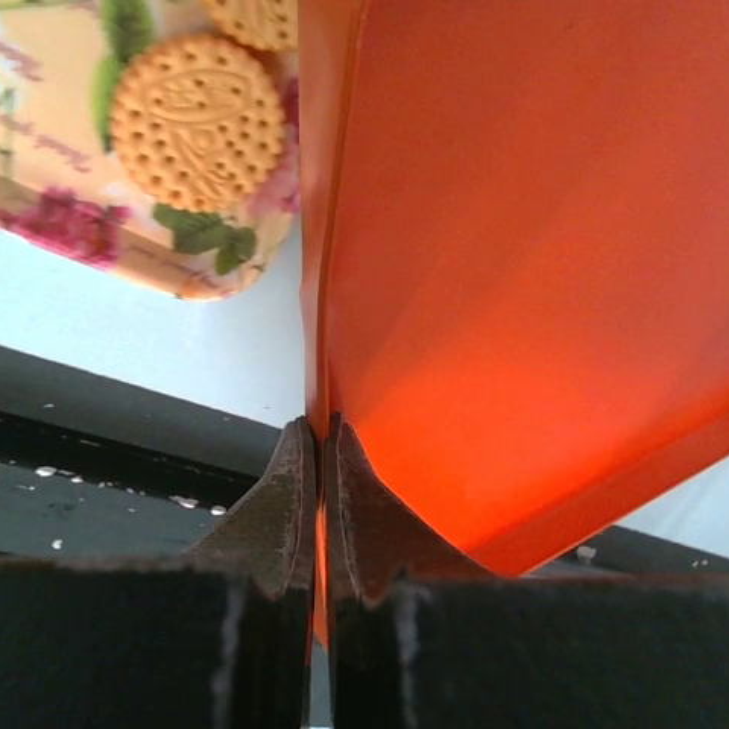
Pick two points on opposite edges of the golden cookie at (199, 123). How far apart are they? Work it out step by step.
True span ≈ 4.7 cm
Endpoints: (111, 123), (284, 123)
Apparent span = 284 − 111 = 173 px
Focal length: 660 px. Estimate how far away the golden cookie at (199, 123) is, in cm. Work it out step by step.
Distance = focal length × true span / apparent span = 660 × 4.7 / 173 = 17.9 cm
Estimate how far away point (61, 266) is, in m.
0.202
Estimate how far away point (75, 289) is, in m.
0.206
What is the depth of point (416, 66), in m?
0.116
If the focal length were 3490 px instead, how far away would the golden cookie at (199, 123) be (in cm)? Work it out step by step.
Distance = focal length × true span / apparent span = 3490 × 4.7 / 173 = 94.8 cm
